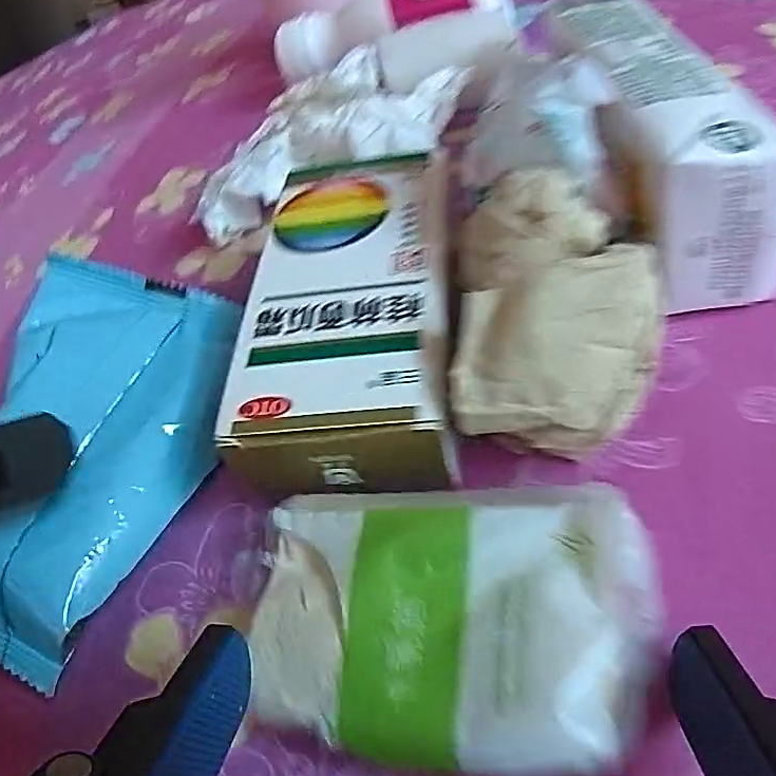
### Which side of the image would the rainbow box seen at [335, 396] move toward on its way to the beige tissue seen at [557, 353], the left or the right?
right

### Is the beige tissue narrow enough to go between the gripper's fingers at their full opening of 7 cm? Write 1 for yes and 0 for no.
1

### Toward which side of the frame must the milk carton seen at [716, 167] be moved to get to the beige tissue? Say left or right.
left

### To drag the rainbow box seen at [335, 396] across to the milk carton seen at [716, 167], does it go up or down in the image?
up

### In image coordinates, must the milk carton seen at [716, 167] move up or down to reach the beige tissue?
down

